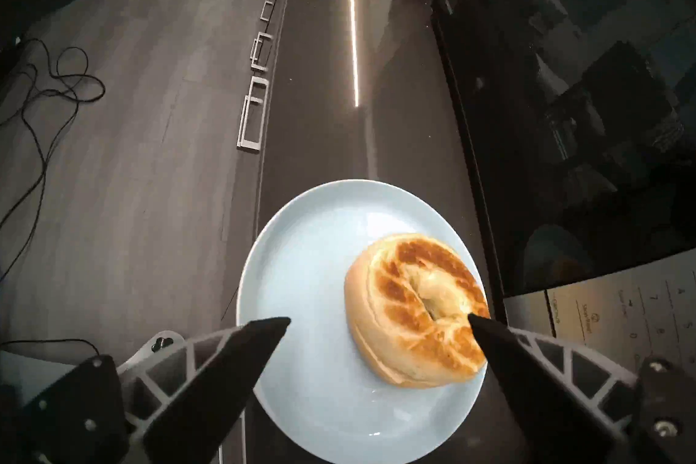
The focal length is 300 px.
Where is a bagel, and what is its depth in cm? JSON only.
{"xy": [410, 293], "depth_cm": 17.6}
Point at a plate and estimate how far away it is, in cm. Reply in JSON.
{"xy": [318, 390], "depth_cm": 16.5}
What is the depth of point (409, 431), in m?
0.18
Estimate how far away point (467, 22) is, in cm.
32.7
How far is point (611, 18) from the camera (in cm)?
17.9
